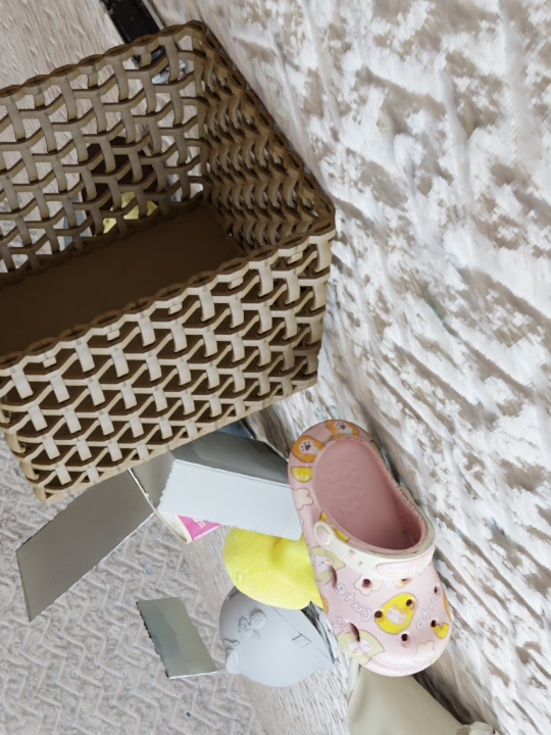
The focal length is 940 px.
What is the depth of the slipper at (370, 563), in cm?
67.8
